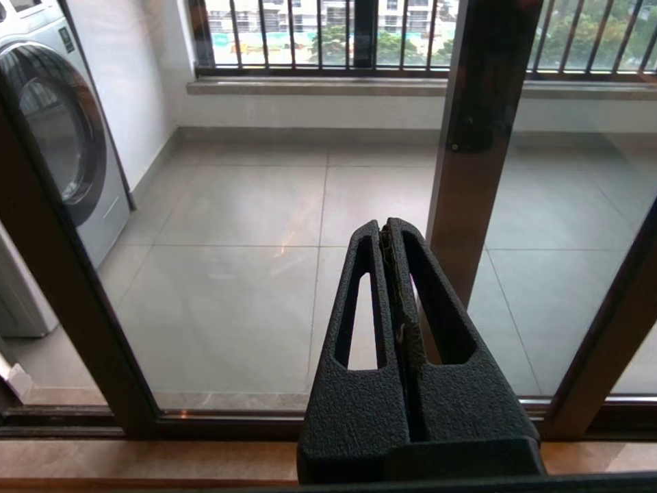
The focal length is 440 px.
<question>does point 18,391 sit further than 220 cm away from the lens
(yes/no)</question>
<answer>no</answer>
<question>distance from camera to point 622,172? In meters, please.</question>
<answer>Around 0.596 m.</answer>
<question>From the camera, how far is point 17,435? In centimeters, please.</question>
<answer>104.9 cm from the camera.</answer>
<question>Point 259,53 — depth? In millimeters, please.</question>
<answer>Estimated at 505 mm.</answer>
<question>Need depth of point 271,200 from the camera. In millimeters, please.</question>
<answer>632 mm from the camera.</answer>
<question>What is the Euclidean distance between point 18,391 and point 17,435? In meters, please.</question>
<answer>About 0.131 m apart.</answer>
